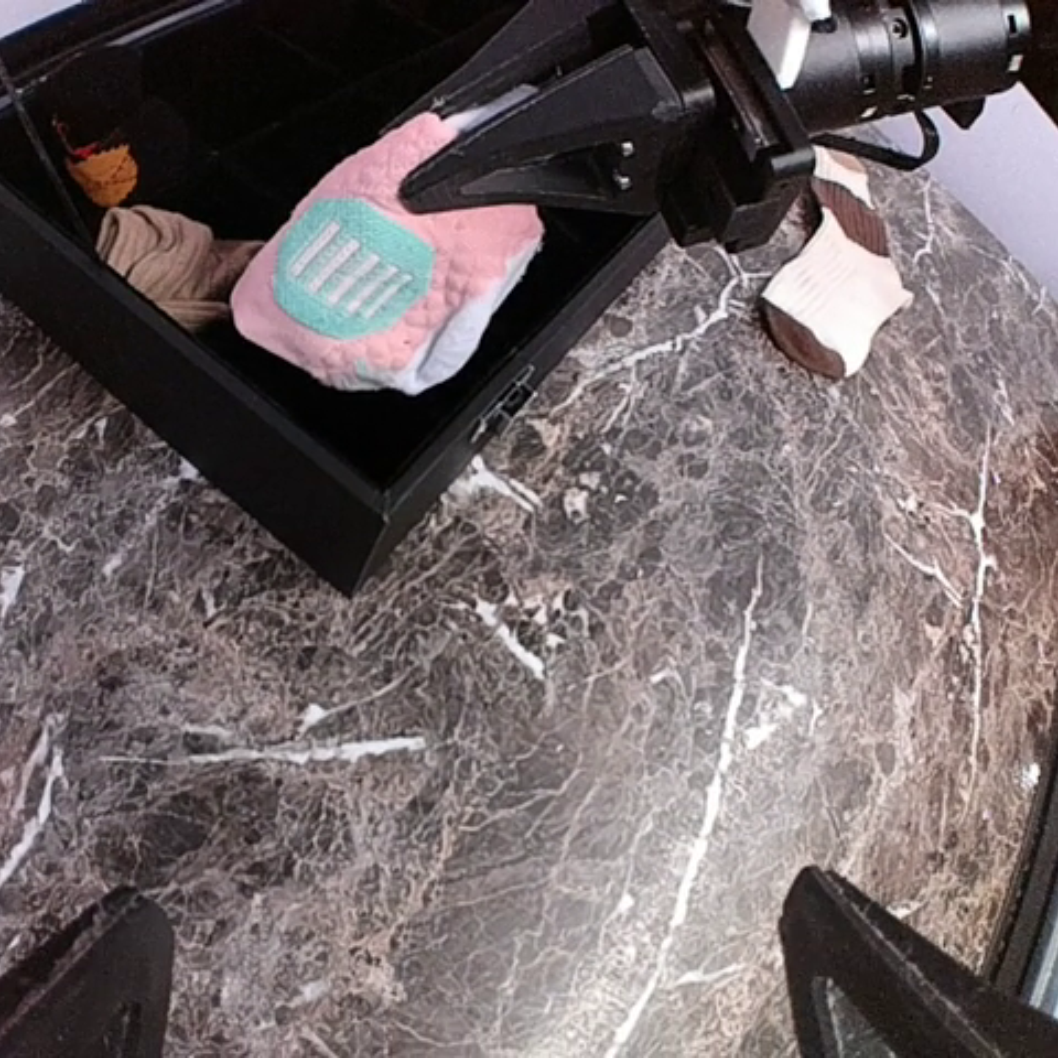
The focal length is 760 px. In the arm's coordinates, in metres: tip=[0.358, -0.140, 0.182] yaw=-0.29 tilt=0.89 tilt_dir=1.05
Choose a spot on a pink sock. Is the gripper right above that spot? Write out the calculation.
Pink sock: pixel (382, 274)
Going straight down, the gripper lands at: (342, 889)
Offset right in the image: about -0.009 m (measured parallel to the ground, though from here the point appears right of the landing spot)
Offset up in the image: about 0.171 m
Image right, in the arm's axes = (cos(yaw), sin(yaw)) = (cos(-0.29), sin(-0.29)) = (0.958, -0.286)
Image up, in the arm's axes = (-sin(yaw), cos(yaw)) = (0.286, 0.958)
Move = offset right * image right + offset up * image up = -0.009 * (0.958, -0.286) + 0.171 * (0.286, 0.958) = (0.040, 0.166) m
Goal = tip + move = (0.358, -0.140) + (0.040, 0.166) = (0.398, 0.026) m
Length of the move = sqrt(0.040^2 + 0.166^2) = 0.171 m
Lined up (within 0.02 m)? 0.171 >= 0.02, so no
